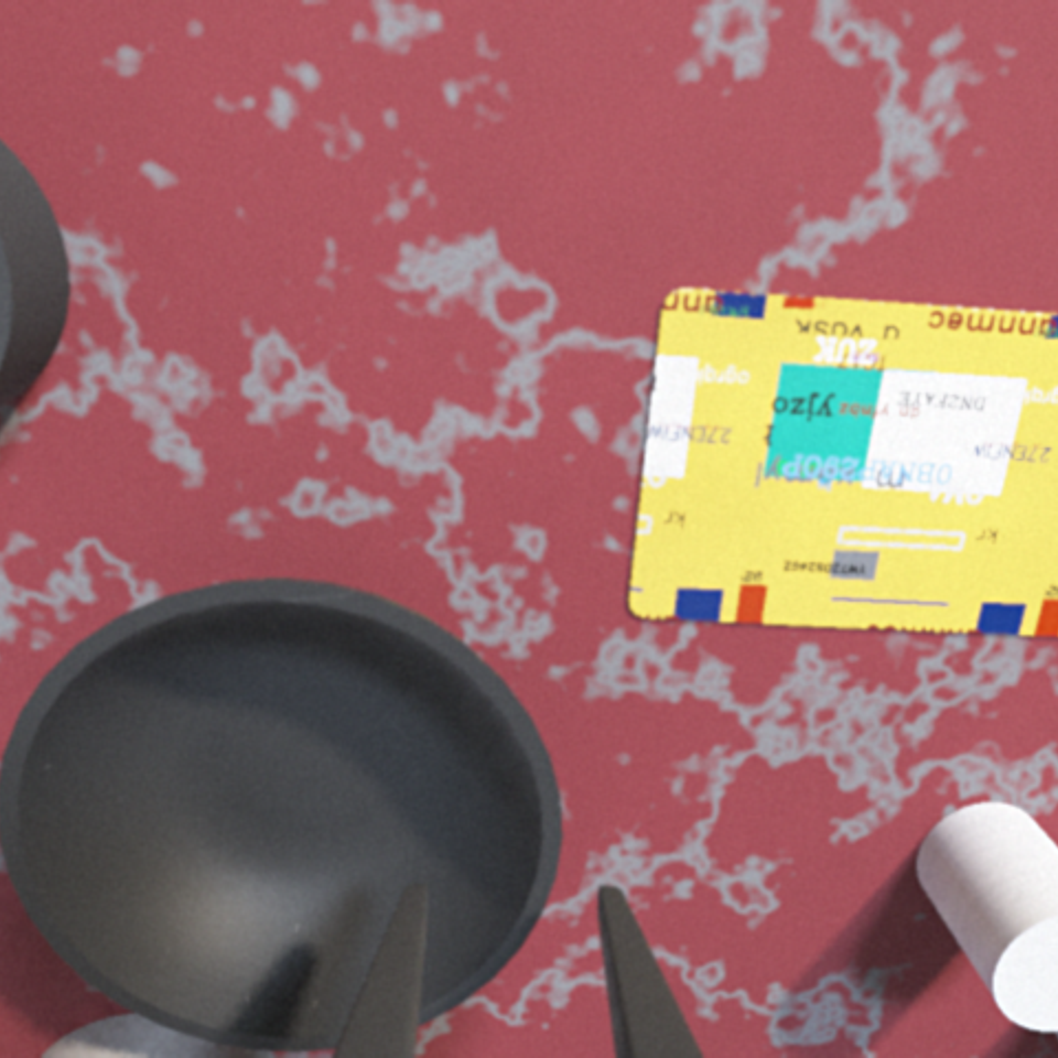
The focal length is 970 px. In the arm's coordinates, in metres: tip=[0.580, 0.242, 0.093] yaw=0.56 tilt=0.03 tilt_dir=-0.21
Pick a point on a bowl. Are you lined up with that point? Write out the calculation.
Bowl: at (276, 810)
Going straight down, the gripper lands at: (508, 809)
Error right in the picture ~ -0.040 m
Error up in the picture ~ -0.008 m
Picture right, in the arm's axes = (cos(yaw), sin(yaw)) = (cos(0.56), sin(0.56)) = (0.847, 0.531)
Picture up, in the arm's axes = (-sin(yaw), cos(yaw)) = (-0.531, 0.847)
Move = error right * picture right + error up * picture up = -0.040 * (0.847, 0.531) + (-0.008) * (-0.531, 0.847) = (-0.030, -0.028) m
New position = tip + move = (0.580, 0.242) + (-0.030, -0.028) = (0.550, 0.214) m
Length of the move = sqrt((-0.030)**2 + (-0.028)**2) = 0.041 m
Lined up (within 0.02 m)? 0.041 >= 0.02, so no
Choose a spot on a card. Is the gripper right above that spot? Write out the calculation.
Card: at (902, 463)
Going straight down, the gripper lands at: (508, 809)
Error right in the picture ~ 0.063 m
Error up in the picture ~ 0.055 m
Picture right, in the arm's axes = (cos(yaw), sin(yaw)) = (cos(0.56), sin(0.56)) = (0.847, 0.531)
Picture up, in the arm's axes = (-sin(yaw), cos(yaw)) = (-0.531, 0.847)
Move = error right * picture right + error up * picture up = 0.063 * (0.847, 0.531) + 0.055 * (-0.531, 0.847) = (0.024, 0.080) m
New position = tip + move = (0.580, 0.242) + (0.024, 0.080) = (0.604, 0.322) m
Length of the move = sqrt(0.024**2 + 0.080**2) = 0.084 m
Lined up (within 0.02 m)? 0.084 >= 0.02, so no
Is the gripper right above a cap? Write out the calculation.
Cap: at (1026, 918)
Going straight down, the gripper lands at: (508, 809)
Error right in the picture ~ 0.082 m
Error up in the picture ~ -0.012 m
Picture right, in the arm's axes = (cos(yaw), sin(yaw)) = (cos(0.56), sin(0.56)) = (0.847, 0.531)
Picture up, in the arm's axes = (-sin(yaw), cos(yaw)) = (-0.531, 0.847)
Move = error right * picture right + error up * picture up = 0.082 * (0.847, 0.531) + (-0.012) * (-0.531, 0.847) = (0.076, 0.033) m
New position = tip + move = (0.580, 0.242) + (0.076, 0.033) = (0.656, 0.275) m
Length of the move = sqrt(0.076**2 + 0.033**2) = 0.083 m
Lined up (within 0.02 m)? 0.083 >= 0.02, so no
